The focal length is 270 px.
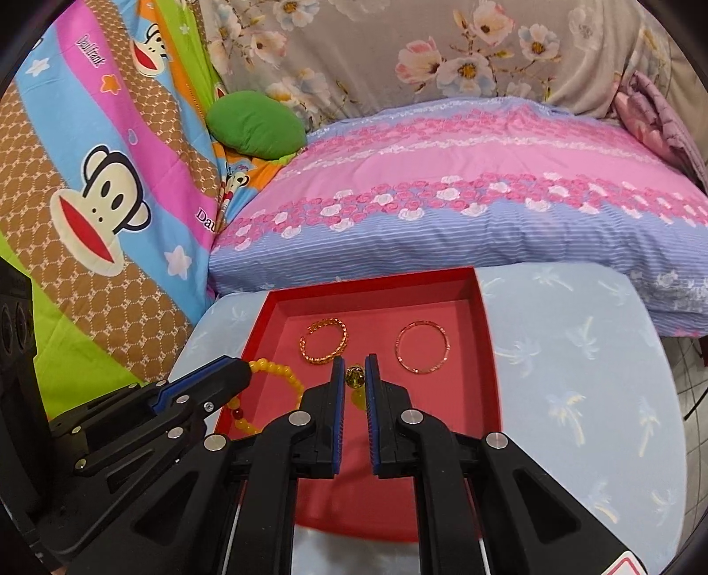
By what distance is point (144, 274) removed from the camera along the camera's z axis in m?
0.34

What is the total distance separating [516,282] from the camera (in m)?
0.28

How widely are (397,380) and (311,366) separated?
9.8cm

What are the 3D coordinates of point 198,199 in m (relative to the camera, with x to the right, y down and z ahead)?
(-0.337, -0.212, 0.496)

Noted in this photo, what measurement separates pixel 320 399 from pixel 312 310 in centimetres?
25.4

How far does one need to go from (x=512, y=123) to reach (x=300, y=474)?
88.4 cm

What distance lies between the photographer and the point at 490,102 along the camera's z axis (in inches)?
27.13

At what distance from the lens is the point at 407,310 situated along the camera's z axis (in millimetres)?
305

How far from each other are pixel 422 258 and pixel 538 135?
0.55 metres

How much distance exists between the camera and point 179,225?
42.7cm

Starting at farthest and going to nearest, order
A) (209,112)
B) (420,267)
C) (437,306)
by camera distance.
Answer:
(209,112), (420,267), (437,306)

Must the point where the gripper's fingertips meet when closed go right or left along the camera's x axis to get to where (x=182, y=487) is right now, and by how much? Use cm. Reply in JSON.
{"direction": "left", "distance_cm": 4.7}

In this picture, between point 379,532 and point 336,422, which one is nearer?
point 336,422

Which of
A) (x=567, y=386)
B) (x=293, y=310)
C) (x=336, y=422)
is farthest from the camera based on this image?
(x=293, y=310)

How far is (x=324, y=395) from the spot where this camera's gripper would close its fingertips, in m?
0.04

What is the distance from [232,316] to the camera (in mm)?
402

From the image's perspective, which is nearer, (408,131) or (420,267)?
(420,267)

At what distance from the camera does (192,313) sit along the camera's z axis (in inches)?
16.79

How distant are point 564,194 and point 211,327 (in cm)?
61.0

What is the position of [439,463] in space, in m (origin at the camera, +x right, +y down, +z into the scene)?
(0.022, 0.042, 0.059)

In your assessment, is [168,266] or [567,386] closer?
[567,386]

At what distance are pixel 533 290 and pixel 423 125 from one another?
2.166 ft

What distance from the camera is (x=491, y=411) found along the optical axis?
17.8cm

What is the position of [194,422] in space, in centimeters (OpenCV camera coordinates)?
(-6.6, 5.1, 9.0)

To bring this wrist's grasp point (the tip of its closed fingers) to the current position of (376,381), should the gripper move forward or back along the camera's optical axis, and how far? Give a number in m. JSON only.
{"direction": "back", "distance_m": 0.030}

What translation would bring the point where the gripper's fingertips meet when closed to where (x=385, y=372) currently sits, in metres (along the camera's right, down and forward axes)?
(0.029, 0.038, 0.135)

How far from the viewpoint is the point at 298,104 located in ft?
2.77
